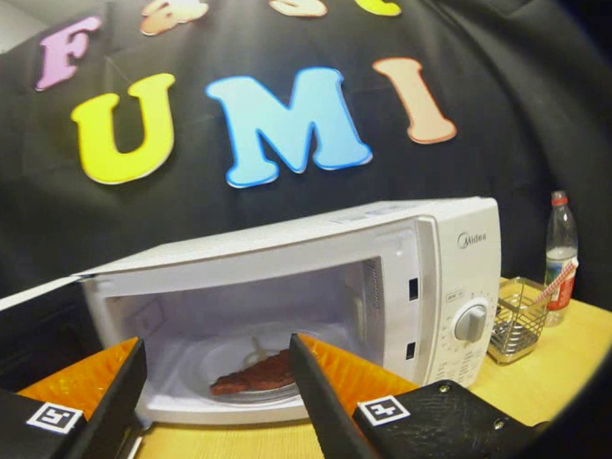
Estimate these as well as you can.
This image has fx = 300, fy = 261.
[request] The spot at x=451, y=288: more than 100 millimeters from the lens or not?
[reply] Yes
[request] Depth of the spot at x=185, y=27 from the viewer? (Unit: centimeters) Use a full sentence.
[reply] The range from the camera to the spot at x=185, y=27 is 63.0 centimeters.
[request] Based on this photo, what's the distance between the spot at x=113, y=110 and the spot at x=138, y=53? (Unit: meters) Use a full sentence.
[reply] The distance from the spot at x=113, y=110 to the spot at x=138, y=53 is 0.236 meters.
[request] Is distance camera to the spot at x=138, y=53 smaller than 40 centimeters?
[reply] No
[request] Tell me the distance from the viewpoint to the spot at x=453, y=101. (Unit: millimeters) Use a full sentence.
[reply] From the lens, the spot at x=453, y=101 is about 703 millimeters away.
